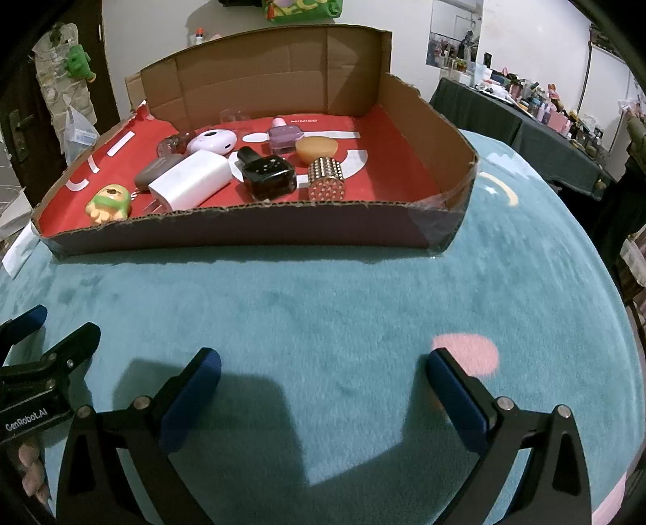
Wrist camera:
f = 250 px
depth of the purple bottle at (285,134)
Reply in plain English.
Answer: Close to 0.205 m.
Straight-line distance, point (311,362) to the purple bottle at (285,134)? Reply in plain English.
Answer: Around 0.203 m, point to point.
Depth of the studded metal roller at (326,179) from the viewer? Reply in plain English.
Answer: Approximately 0.149 m.
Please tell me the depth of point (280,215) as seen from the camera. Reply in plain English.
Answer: The camera is 0.113 m from point (280,215).
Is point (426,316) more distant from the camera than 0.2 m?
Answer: no
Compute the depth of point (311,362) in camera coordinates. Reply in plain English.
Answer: Maybe 0.108 m.
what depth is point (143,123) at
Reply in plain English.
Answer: The camera is 0.240 m from point (143,123).
